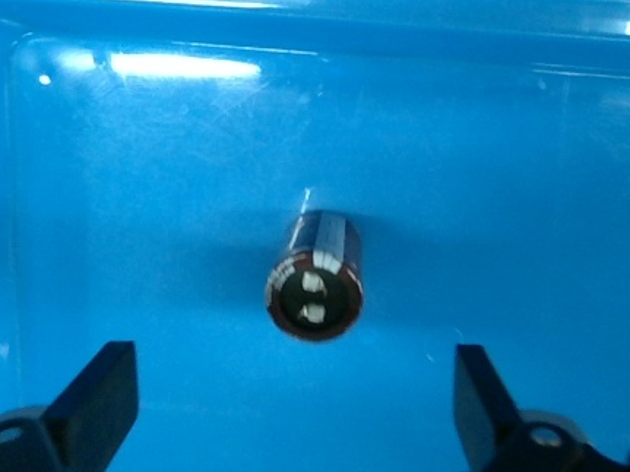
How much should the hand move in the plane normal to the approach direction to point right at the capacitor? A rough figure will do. 1cm to the right / 2cm up
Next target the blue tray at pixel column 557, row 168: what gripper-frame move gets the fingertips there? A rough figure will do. 9cm to the right / 6cm up / 5cm forward
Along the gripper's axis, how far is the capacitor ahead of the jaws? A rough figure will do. 1cm
